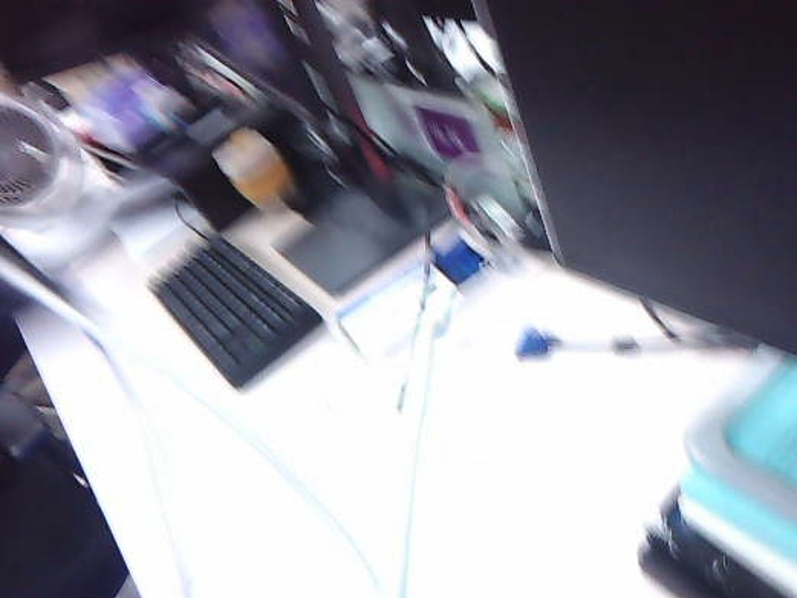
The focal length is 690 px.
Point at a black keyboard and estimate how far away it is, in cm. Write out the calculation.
Pixel: (242, 317)
Endpoints: (193, 339), (270, 275)
Size in pixels = √((270 − 193)² + (339 − 275)²) = 100 px
Physical size ≈ 13.6 cm
Distance from the camera = focal length × physical size ÷ size in pixels = 690 × 13.6 ÷ 100 = 93.8 cm
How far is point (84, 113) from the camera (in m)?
1.316
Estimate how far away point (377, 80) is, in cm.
92.9
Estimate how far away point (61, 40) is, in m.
1.231
